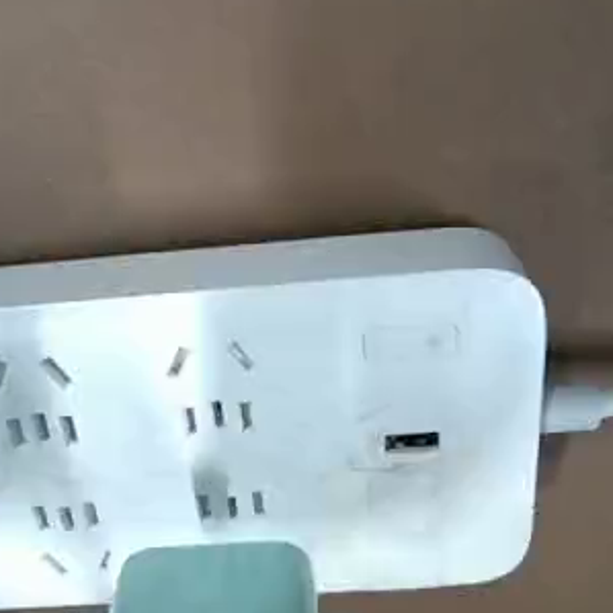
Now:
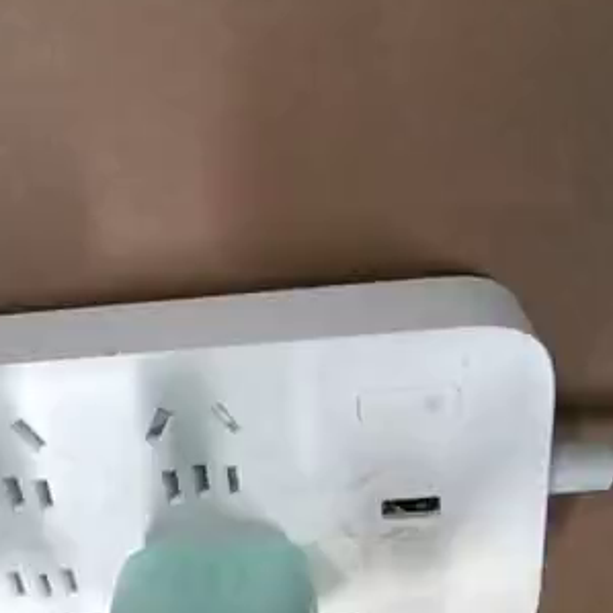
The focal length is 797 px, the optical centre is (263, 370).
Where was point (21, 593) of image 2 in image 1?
[45, 527]
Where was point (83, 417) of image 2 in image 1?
[107, 355]
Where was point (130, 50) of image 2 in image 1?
[153, 10]
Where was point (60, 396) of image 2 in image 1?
[87, 336]
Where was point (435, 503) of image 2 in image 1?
[434, 438]
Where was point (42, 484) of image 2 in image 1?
[67, 420]
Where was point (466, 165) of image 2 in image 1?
[466, 121]
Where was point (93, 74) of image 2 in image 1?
[118, 33]
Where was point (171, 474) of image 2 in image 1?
[188, 410]
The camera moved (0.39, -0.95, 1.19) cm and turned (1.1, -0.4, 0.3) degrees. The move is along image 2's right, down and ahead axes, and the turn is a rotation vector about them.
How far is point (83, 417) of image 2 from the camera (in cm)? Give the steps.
In image 1: (107, 355)
Lens distortion: small
With the camera's turn undone = (107, 355) rotated by (-1.1, 0.4, -0.3) degrees = (113, 371)
Parallax in y = 371 - 417 = -46 px
Pixels from centre = 371 - 370 = 1 px
Depth = (focal length * move down - pixels from centre * move ahead) / parallax = (797 * (-0.95) - 1 * 1.19) / (-46) = (-757.15 - 1.19) / (-46) = -758.34 / (-46) = 16.5 cm
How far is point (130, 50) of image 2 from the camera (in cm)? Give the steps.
In image 1: (153, 10)
Lens distortion: small
With the camera's turn undone = (153, 10) rotated by (-1.1, 0.4, -0.3) degrees = (158, 29)
Parallax in x = 158 - 130 = 28 px
Pixels from centre = 158 - 263 = -105 px
Depth = (focal length * move right - pixels from centre * move ahead) / parallax = (797 * 0.39 - (-105) * 1.19) / 28 = (310.83 - (-124.95)) / 28 = 435.78 / 28 = 15.6 cm
